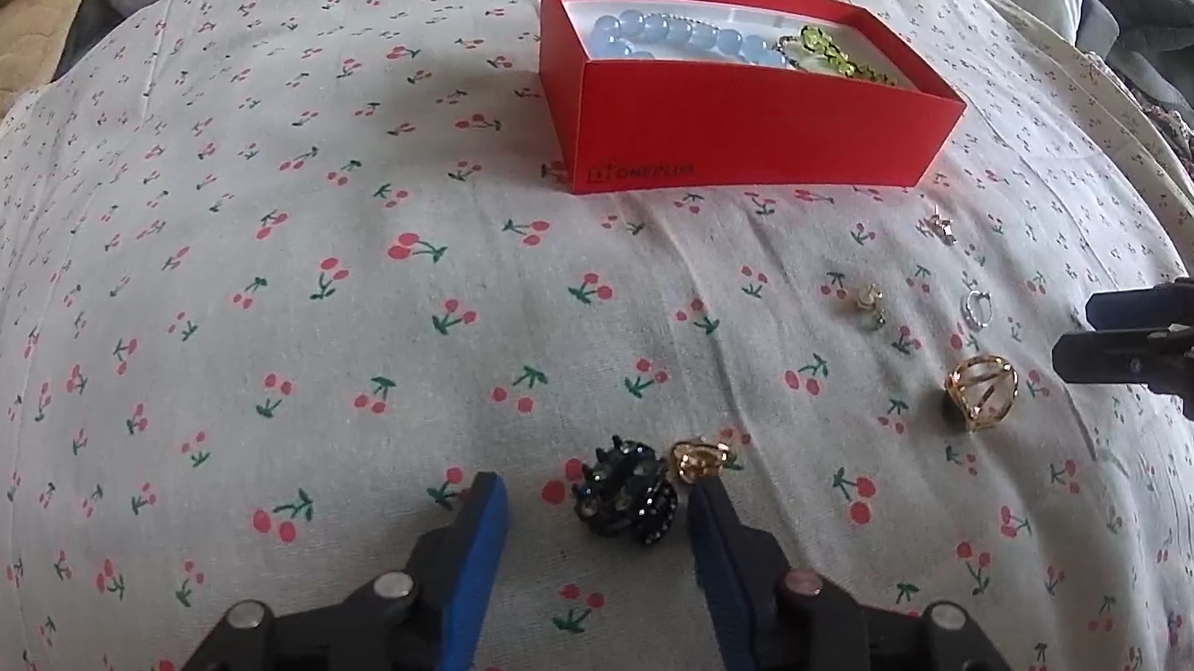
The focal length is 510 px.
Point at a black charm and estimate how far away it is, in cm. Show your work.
Position in the image: (623, 492)
Opposite edges: (584, 479), (677, 504)
Size in pixels = √((677 − 584)² + (504 − 479)²) = 96 px
Physical size ≈ 2.3 cm
Depth = focal length × physical size / size in pixels = 510 × 2.3 / 96 = 12.2 cm
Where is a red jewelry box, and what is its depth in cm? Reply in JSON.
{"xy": [632, 122], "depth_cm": 15.4}
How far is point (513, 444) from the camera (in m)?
0.126
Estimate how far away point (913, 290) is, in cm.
16.6
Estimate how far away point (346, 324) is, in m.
0.136
